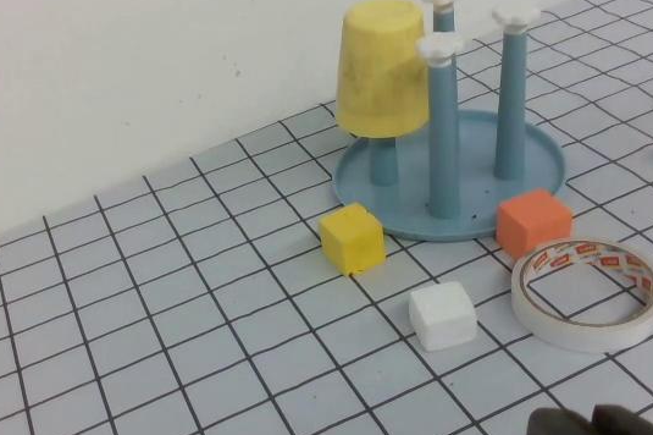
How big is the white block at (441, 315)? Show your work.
Real span ≈ 4.1 cm
Endpoints: (411, 324), (474, 306)
Span in the image = √((474 - 411)² + (324 - 306)²) = 66 px
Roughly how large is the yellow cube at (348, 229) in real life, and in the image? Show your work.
Real span ≈ 4.8 cm
Endpoints: (339, 209), (365, 268)
Span in the image = √((365 - 339)² + (268 - 209)²) = 64 px
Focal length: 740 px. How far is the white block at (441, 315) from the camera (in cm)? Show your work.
Depth = focal length × real span / span in the image = 740 × 4.1 / 66 = 46.0 cm
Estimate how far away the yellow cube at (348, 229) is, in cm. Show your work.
Depth = focal length × real span / span in the image = 740 × 4.8 / 64 = 55.5 cm
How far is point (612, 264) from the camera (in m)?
0.514
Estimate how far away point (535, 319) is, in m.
0.471
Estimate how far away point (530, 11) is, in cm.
51.9
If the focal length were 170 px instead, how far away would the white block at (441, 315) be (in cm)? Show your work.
Depth = focal length × real span / span in the image = 170 × 4.1 / 66 = 10.6 cm
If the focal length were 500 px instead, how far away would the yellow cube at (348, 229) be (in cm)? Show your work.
Depth = focal length × real span / span in the image = 500 × 4.8 / 64 = 37.5 cm
